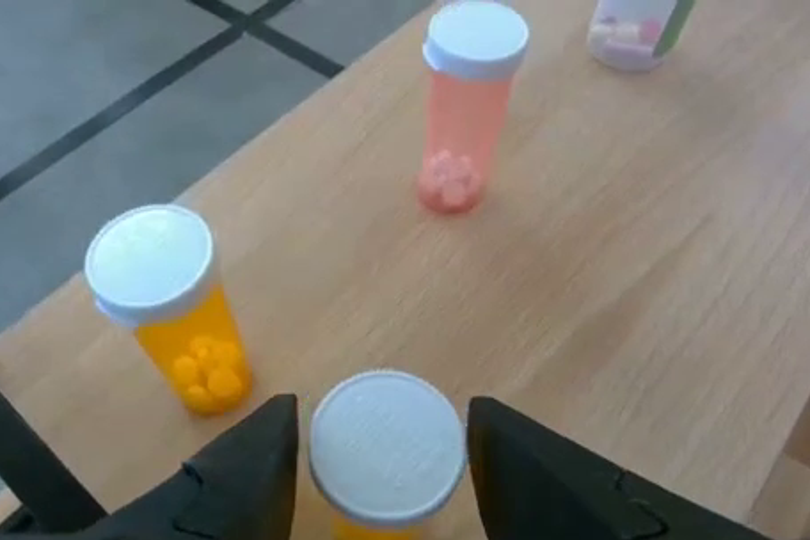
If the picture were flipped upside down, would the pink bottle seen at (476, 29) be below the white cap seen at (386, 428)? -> yes
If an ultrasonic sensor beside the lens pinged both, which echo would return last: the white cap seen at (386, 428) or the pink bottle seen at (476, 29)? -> the pink bottle
